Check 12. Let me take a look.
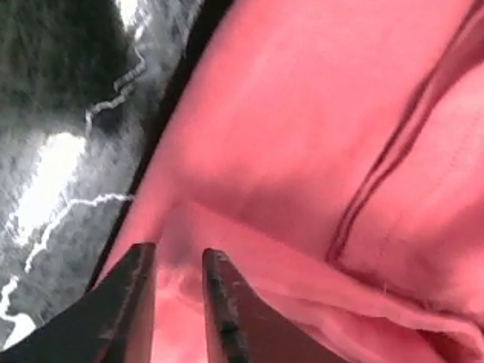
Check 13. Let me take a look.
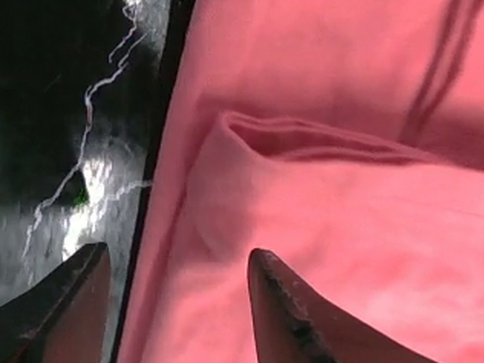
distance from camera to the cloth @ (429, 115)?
approximately 0.173 m
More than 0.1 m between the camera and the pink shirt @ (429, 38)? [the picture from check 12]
yes
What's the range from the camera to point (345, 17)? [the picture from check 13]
approximately 0.150 m
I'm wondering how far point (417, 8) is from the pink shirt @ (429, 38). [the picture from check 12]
approximately 0.012 m
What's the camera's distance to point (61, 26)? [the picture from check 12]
approximately 0.150 m
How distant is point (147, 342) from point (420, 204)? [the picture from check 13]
approximately 0.085 m
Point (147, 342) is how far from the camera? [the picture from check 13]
approximately 0.172 m
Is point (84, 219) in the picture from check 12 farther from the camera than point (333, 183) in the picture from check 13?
yes
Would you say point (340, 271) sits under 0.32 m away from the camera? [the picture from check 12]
yes
